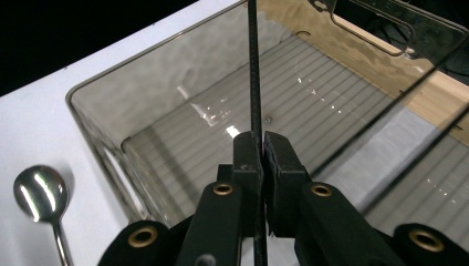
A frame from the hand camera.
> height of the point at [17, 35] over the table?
The point at [17, 35] is 20 millimeters above the table.
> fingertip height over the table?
The tool tip's height over the table is 98 millimeters.
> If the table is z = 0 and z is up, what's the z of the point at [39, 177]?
Relative to the table, the height of the point at [39, 177] is 22 millimeters.
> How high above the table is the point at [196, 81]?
Relative to the table, the height of the point at [196, 81] is 16 millimeters.
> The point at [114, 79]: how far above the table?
Relative to the table, the height of the point at [114, 79] is 66 millimeters.
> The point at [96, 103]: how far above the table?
The point at [96, 103] is 56 millimeters above the table.
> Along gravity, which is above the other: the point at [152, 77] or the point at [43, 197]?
Of the point at [152, 77] and the point at [43, 197], the point at [152, 77] is higher.
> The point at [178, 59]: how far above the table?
The point at [178, 59] is 51 millimeters above the table.
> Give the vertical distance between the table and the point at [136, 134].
Measured up from the table, the point at [136, 134] is at 0 millimeters.
